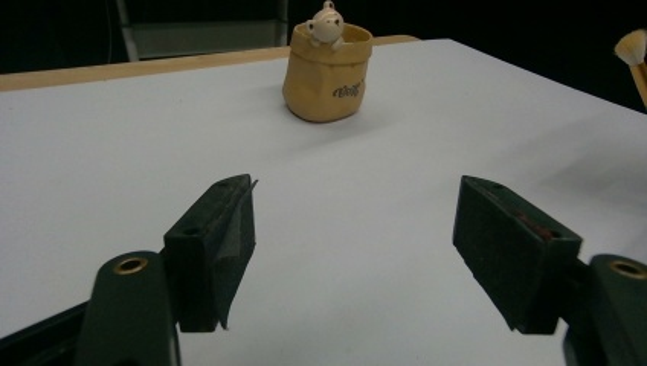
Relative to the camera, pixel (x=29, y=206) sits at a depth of 20.6 cm.
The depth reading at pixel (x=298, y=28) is 30.1 cm.
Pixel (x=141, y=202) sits 22.1 cm from the camera.
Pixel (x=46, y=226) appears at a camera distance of 19.6 cm.
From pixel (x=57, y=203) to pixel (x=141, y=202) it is 5.0 cm.
